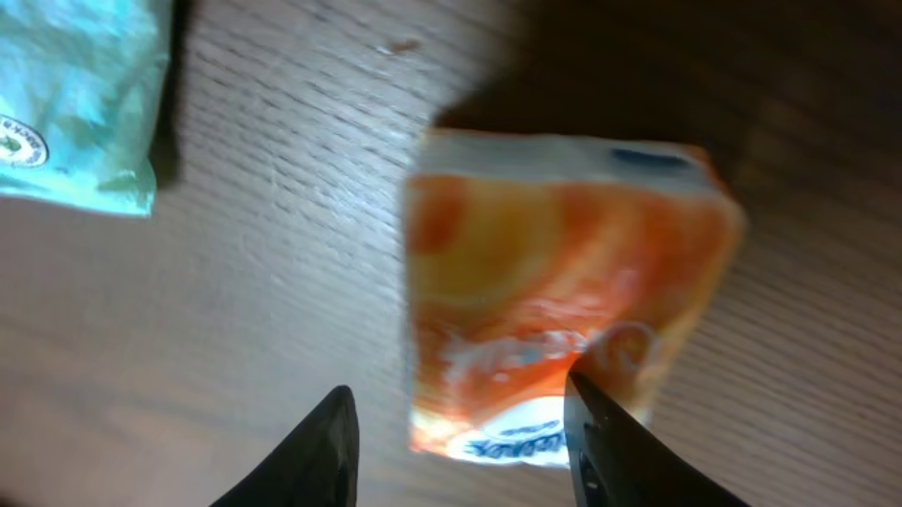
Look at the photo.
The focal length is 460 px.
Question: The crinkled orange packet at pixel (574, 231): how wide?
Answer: Approximately 0.05 m.

